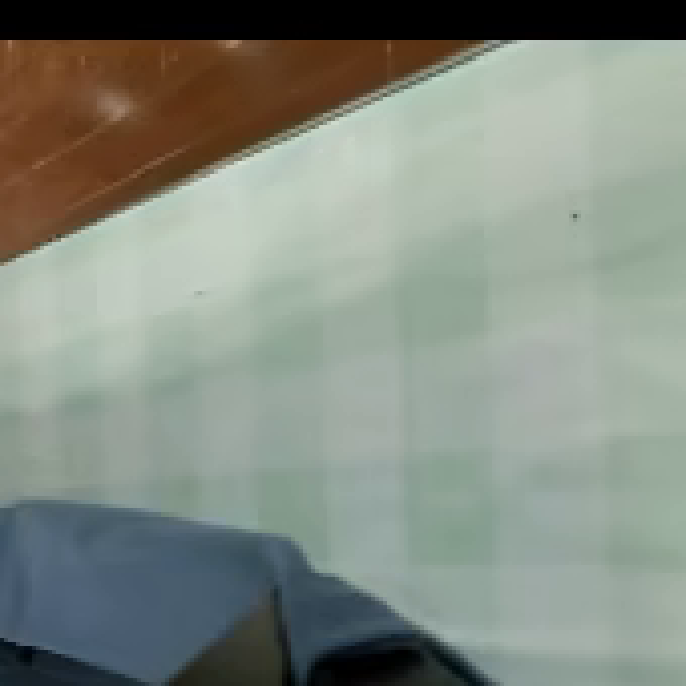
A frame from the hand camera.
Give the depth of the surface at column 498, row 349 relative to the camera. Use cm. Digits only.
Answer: 31.5
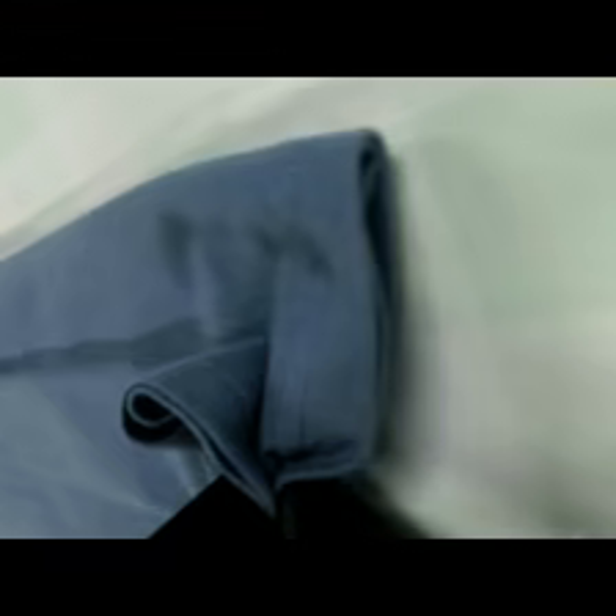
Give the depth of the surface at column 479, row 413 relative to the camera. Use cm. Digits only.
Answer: 14.1
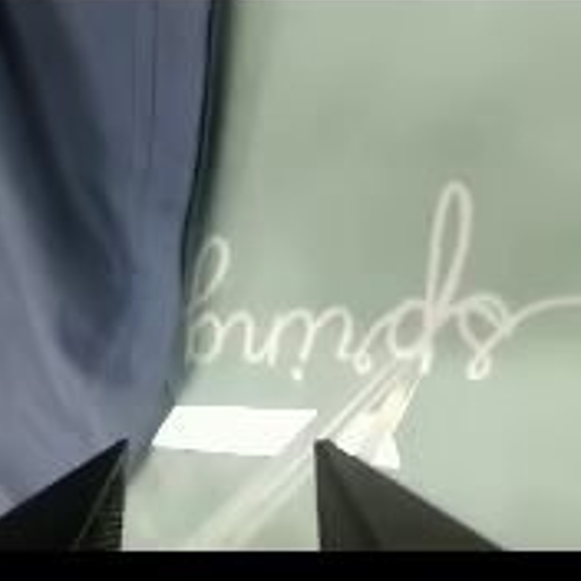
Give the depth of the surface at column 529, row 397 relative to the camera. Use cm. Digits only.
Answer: 18.2
